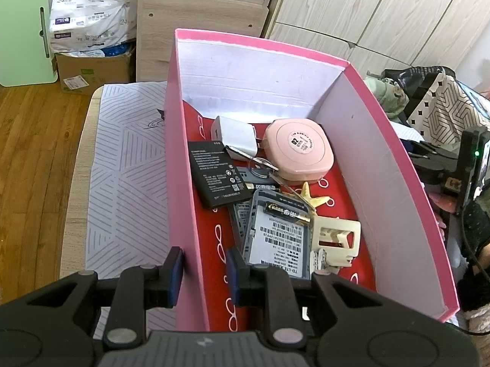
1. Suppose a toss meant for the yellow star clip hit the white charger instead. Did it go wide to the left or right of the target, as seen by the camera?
left
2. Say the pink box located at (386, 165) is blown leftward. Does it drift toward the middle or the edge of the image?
the middle
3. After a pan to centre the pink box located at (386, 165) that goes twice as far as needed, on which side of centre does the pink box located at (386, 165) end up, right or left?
left
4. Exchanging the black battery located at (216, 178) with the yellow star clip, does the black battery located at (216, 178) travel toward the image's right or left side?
right
